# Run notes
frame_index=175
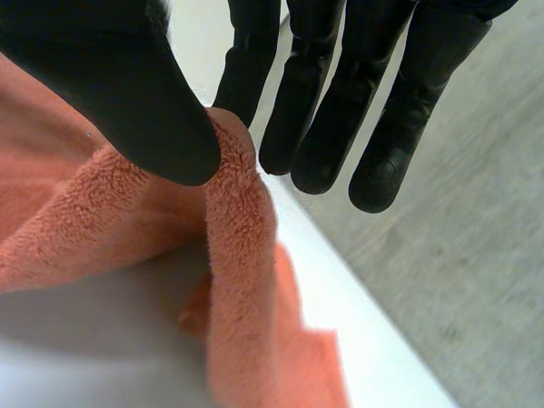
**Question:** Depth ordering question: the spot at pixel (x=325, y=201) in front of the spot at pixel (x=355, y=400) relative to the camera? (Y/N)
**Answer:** N

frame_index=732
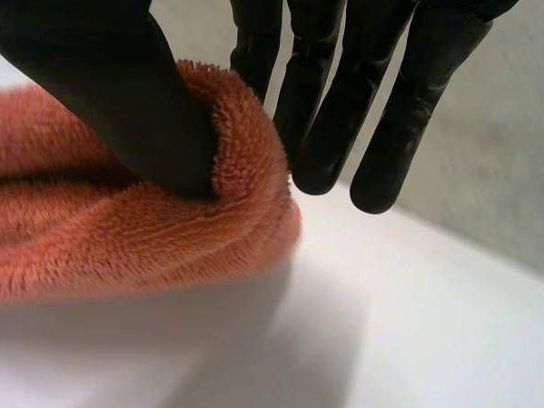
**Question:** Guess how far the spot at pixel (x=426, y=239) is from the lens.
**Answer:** About 19.2 inches

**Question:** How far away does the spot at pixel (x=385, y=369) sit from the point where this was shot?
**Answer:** About 11.2 inches

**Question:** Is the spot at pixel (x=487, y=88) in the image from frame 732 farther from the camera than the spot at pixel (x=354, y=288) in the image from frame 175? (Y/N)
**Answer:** N

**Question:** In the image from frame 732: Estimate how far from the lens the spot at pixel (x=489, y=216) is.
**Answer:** About 21.9 inches

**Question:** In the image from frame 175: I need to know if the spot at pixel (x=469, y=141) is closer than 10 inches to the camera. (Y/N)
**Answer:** N

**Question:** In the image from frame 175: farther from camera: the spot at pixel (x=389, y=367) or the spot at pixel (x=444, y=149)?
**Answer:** The spot at pixel (x=444, y=149)

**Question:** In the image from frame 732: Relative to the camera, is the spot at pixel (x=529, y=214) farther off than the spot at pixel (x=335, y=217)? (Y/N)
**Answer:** Y

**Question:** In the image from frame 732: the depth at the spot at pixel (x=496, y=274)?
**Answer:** About 18.1 inches

